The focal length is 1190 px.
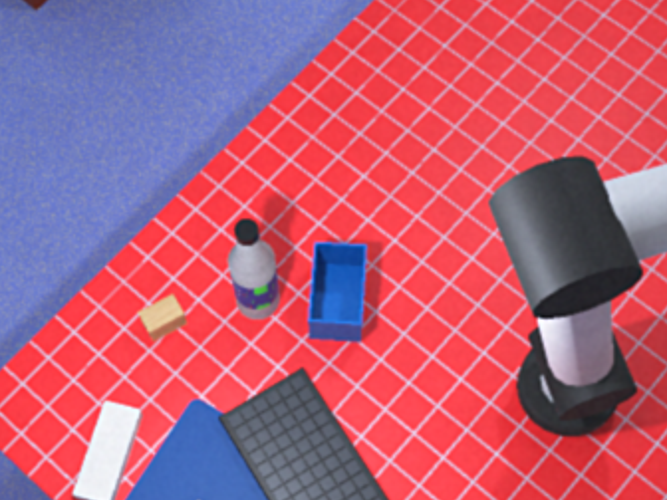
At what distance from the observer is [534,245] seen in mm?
1012

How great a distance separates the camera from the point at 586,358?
130.0cm

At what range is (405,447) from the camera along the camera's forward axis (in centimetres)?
154.3

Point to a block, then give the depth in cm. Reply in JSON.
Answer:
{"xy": [163, 318], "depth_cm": 157.2}

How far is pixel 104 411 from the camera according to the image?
5.033 ft

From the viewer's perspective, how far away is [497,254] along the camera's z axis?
165.1cm

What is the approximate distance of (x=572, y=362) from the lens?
131.5cm

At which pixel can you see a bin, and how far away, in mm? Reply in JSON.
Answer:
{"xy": [336, 292], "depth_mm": 1626}

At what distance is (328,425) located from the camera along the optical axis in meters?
1.535

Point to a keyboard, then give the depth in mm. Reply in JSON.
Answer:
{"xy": [324, 493], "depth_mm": 1503}

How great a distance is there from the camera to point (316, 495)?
1499mm
